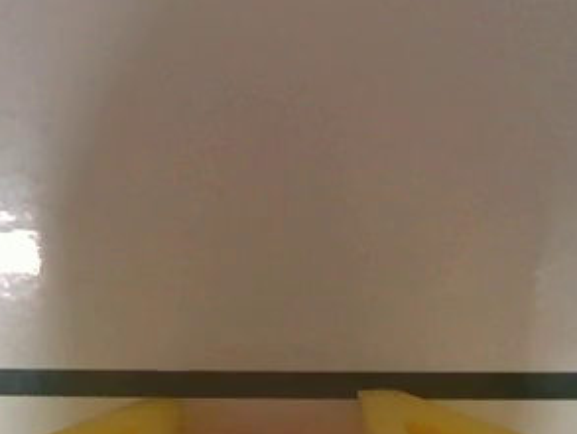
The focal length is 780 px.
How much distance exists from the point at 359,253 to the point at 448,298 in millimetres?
11

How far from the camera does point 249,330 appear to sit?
0.089 metres

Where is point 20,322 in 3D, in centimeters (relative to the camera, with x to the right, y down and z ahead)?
(-3.0, 1.2, 8.8)

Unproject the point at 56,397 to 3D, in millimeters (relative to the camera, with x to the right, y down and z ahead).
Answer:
(-28, 21, 93)

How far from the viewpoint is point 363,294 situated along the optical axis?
0.285 ft

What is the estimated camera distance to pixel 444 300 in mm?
87

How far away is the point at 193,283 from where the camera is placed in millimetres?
86

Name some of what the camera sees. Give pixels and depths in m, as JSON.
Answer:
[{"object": "white tiled tabletop", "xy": [253, 20], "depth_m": 0.072}]

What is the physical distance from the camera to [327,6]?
0.072 m

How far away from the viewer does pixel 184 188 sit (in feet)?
0.264

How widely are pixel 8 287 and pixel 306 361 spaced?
0.035 m

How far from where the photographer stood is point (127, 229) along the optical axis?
0.083 meters

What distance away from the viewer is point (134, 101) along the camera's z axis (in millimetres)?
76

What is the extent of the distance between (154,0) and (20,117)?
19 millimetres

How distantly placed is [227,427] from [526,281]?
39 millimetres
